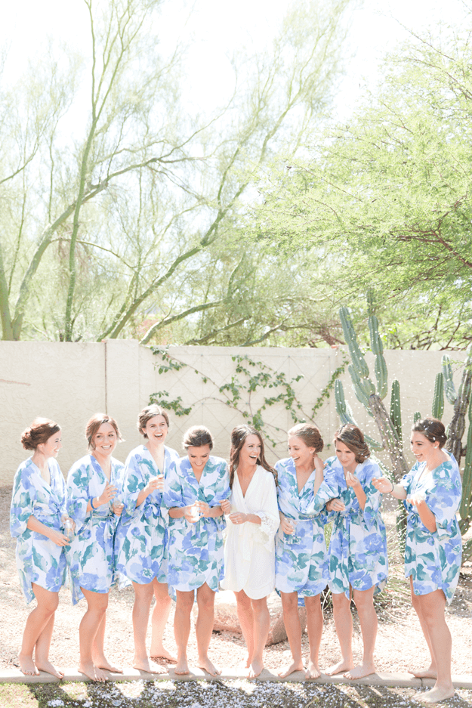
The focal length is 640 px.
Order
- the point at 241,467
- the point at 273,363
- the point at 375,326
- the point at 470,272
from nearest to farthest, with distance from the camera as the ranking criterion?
1. the point at 241,467
2. the point at 470,272
3. the point at 375,326
4. the point at 273,363

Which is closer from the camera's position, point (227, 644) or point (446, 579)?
point (446, 579)

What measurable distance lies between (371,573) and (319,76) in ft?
27.5

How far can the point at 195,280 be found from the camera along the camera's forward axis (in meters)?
9.55

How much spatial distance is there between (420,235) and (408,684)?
2.96 meters

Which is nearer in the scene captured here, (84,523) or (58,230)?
(84,523)

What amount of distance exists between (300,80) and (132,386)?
5.35m

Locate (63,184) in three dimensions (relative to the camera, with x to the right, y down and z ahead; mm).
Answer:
(-2484, -2430, 9141)

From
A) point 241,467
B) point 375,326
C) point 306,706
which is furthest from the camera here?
point 375,326

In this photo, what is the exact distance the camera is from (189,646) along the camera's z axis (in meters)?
4.06

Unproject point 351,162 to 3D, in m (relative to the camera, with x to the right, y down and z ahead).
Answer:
(0.99, -1.63, 5.43)

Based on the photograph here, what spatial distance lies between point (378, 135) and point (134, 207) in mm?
5209

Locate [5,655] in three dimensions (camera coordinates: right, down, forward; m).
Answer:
(-1.32, 1.73, 3.65)

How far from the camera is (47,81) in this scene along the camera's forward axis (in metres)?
8.97

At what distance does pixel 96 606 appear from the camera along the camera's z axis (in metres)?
3.31

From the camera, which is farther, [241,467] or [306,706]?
[241,467]

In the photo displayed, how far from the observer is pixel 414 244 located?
4.70 m

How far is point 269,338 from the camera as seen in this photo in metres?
10.6

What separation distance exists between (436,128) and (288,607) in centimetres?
342

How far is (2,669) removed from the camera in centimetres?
343

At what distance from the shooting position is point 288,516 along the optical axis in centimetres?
346

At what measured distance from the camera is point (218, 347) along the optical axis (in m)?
8.19

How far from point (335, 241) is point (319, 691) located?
10.3ft
